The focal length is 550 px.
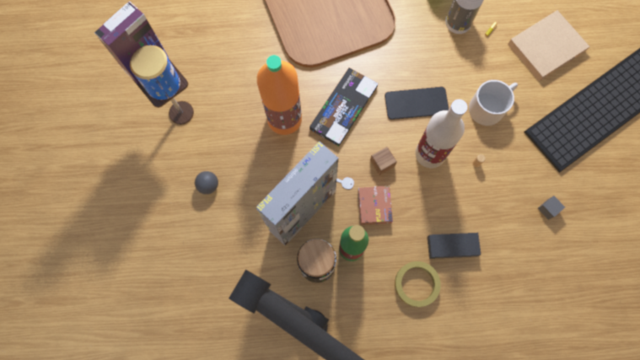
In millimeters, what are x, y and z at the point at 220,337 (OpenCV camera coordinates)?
(-226, 358, 1250)

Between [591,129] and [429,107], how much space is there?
15.59 inches

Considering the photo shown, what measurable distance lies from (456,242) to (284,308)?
484 mm

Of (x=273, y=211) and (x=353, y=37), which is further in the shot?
(x=353, y=37)

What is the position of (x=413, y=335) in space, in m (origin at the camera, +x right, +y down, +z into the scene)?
(0.211, 0.350, 1.249)

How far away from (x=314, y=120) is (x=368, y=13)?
34.5cm

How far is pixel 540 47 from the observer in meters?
1.398

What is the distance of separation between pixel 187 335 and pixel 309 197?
444 mm

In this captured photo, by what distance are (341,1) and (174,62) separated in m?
0.473

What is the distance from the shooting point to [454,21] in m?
1.400

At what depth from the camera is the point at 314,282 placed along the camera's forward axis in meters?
1.254

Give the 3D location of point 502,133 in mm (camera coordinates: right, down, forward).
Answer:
(454, -116, 1370)

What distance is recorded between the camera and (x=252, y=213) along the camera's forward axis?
132.3 cm

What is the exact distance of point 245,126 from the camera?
4.527ft

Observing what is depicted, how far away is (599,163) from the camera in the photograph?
1348mm

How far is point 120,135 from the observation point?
1377mm

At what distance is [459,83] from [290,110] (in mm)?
466

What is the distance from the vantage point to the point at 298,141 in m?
1.369

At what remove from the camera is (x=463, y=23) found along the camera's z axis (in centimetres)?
139.1
